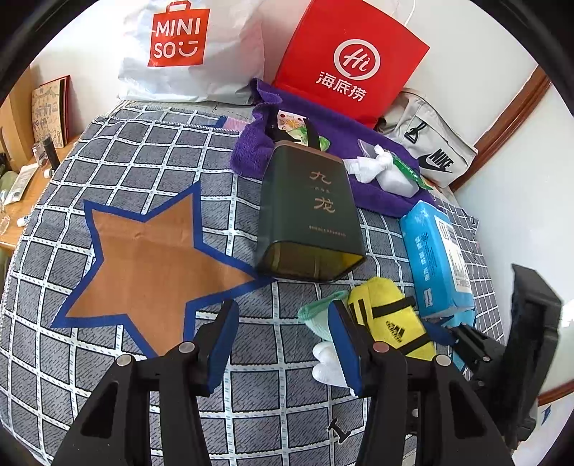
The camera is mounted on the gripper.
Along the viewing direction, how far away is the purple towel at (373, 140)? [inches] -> about 15.4 inches
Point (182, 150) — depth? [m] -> about 0.225 meters
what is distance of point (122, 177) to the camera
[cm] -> about 18.1 centimeters
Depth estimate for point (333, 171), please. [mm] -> about 201 millimeters
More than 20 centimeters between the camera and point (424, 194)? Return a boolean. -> true
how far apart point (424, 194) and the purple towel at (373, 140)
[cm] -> about 15.2 centimeters
